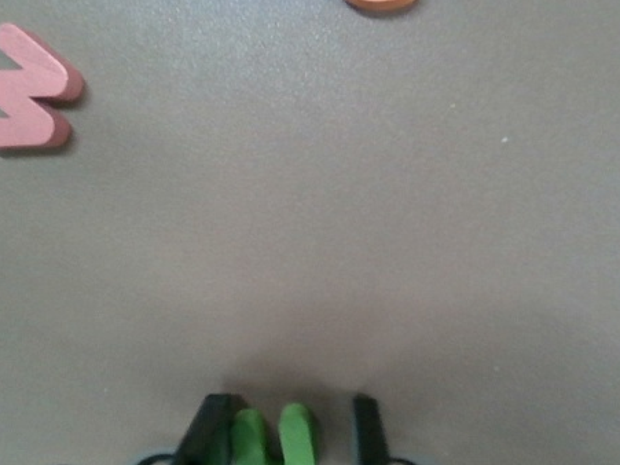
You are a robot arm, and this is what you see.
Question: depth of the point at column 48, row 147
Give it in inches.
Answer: around 6.3 inches

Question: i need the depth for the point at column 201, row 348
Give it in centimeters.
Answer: around 15.9 centimeters

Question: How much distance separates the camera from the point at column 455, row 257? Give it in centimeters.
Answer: around 14.9 centimeters

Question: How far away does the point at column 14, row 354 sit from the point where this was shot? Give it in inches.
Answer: around 6.5 inches

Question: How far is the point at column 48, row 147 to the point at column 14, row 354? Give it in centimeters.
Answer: around 6.4 centimeters

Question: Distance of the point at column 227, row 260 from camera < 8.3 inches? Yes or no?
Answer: yes

